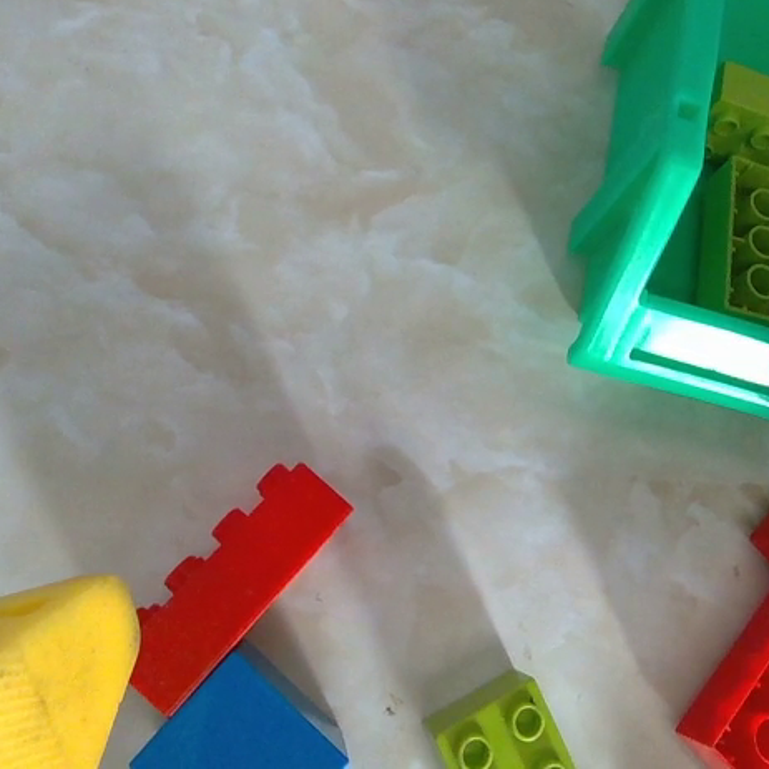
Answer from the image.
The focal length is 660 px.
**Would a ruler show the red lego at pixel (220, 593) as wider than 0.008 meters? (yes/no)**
Yes.

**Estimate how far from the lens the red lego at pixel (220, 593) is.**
0.158 meters.

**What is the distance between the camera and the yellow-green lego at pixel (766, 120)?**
0.241 meters.

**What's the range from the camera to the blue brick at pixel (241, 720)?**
0.151 meters.

